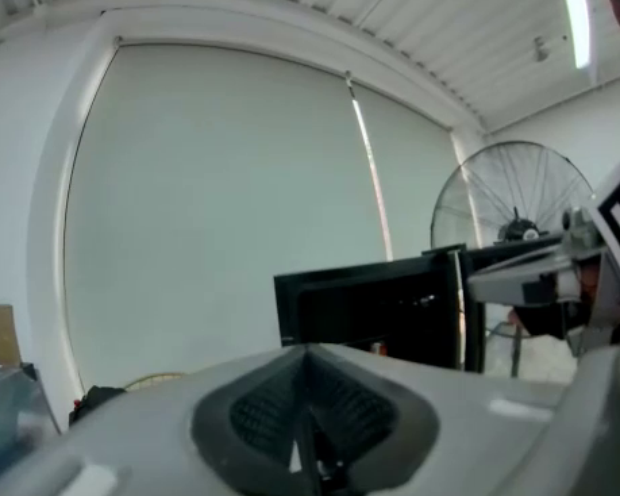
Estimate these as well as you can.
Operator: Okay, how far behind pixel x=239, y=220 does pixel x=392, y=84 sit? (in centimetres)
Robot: 61.4
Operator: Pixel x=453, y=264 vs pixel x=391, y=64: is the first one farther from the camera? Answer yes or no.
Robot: no
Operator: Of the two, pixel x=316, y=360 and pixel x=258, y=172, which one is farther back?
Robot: pixel x=258, y=172
